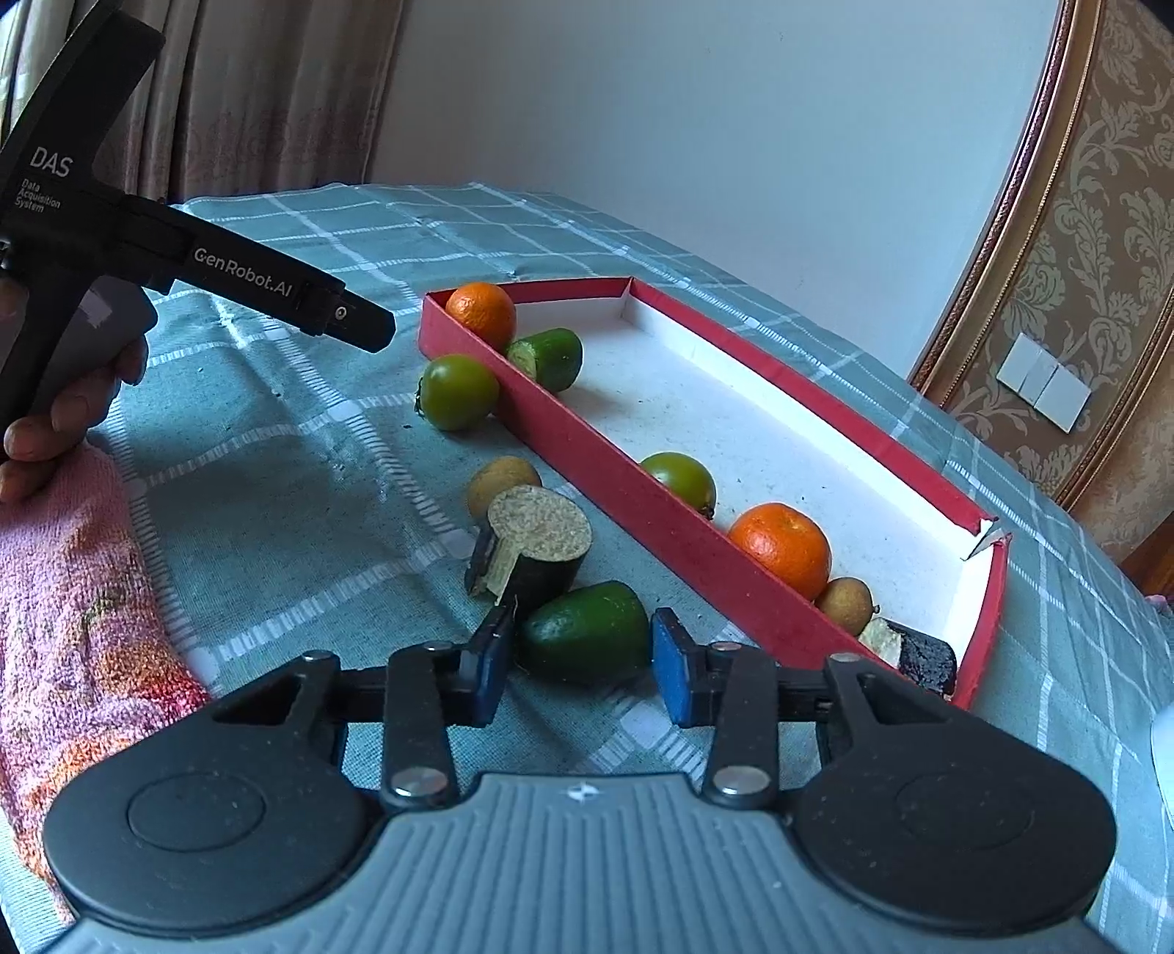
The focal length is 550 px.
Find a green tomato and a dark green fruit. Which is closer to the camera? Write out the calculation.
Green tomato: pixel (679, 478), depth ≈ 21.1 cm
Dark green fruit: pixel (588, 639), depth ≈ 14.9 cm
Depths: 14.9 < 21.1
Closer to the camera: dark green fruit
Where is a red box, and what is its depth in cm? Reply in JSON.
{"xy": [610, 470], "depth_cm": 21.4}
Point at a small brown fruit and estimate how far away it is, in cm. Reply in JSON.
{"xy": [846, 602], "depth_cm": 19.2}
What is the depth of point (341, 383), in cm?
24.7
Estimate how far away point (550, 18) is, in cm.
76.7
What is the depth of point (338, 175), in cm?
102.2
